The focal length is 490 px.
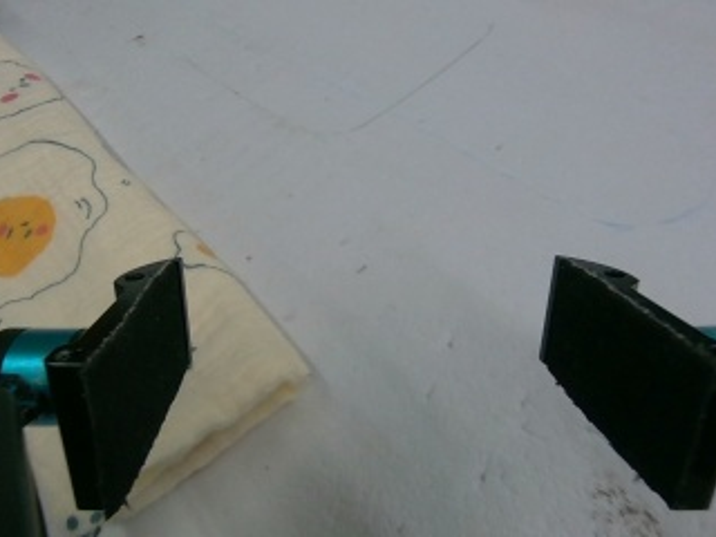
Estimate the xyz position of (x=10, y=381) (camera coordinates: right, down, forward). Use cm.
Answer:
(-5.0, 1.6, 6.5)

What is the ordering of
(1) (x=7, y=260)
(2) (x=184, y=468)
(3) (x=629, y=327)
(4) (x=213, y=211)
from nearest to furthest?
1. (3) (x=629, y=327)
2. (2) (x=184, y=468)
3. (1) (x=7, y=260)
4. (4) (x=213, y=211)

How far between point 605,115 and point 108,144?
0.759 feet

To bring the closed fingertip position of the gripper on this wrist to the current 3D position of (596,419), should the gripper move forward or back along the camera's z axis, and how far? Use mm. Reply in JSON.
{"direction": "back", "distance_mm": 21}

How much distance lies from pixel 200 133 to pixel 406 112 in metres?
0.100

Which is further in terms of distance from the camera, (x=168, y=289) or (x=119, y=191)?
(x=119, y=191)

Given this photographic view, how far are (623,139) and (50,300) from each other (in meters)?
0.235

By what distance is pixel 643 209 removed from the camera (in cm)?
19.6

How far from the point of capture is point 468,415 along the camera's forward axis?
0.150m

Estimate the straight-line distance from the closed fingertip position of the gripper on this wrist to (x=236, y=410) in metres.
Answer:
0.049

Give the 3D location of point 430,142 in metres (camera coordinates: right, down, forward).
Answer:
(0.032, -0.057, 0.221)

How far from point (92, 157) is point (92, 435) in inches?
6.38

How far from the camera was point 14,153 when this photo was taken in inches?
7.53

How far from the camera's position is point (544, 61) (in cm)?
25.4

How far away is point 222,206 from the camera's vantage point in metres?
0.203

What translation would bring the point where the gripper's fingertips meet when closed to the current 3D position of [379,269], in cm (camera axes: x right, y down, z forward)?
(0.9, -0.6, 6.9)

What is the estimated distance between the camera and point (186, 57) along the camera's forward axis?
0.890 ft

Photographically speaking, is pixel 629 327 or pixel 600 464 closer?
pixel 629 327

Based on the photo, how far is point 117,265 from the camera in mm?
161

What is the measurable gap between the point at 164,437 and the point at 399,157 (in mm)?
148

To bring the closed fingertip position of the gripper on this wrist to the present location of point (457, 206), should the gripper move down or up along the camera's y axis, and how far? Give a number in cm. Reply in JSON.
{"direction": "up", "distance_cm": 3.1}

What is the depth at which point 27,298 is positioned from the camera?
0.153 meters

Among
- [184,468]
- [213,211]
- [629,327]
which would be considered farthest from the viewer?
[213,211]

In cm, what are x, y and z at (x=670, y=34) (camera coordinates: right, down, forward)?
(15.9, -12.0, 26.3)

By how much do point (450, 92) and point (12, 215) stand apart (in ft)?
0.657

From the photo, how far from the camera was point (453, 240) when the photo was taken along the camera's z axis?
0.189m

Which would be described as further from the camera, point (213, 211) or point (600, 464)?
point (213, 211)
